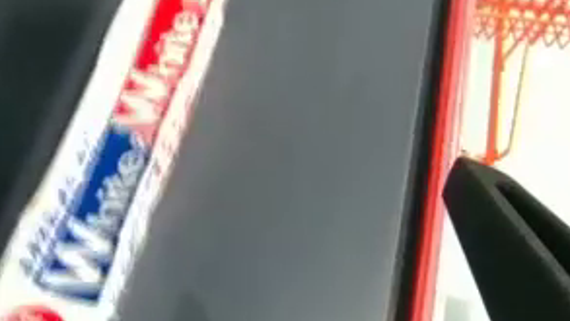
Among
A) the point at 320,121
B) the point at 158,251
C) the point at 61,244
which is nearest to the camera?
the point at 61,244

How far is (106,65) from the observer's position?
0.747ft

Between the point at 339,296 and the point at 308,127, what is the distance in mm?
77

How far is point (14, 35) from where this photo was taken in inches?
11.03

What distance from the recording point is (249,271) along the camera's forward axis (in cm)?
24.0

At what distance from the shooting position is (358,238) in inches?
10.20

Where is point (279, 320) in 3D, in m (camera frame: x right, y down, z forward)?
(-0.002, 0.058, 0.232)

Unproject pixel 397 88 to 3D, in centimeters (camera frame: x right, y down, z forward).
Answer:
(4.8, -3.2, 30.3)

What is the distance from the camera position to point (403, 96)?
0.990ft

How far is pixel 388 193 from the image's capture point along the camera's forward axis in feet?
0.897

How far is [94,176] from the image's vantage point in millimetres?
205

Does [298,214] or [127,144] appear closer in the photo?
[127,144]

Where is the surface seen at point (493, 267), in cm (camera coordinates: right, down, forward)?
(3.6, 1.9, 11.9)

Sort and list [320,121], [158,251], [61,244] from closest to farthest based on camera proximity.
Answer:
[61,244] < [158,251] < [320,121]

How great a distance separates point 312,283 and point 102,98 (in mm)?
104

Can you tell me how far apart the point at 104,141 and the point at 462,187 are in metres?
0.125

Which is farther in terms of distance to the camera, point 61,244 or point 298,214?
point 298,214

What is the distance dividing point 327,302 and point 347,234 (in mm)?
30

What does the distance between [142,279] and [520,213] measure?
0.146 m

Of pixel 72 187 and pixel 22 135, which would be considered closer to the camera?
pixel 72 187

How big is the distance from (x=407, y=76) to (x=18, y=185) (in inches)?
7.05

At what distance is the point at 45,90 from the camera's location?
0.268 metres

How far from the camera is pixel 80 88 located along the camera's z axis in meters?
0.273
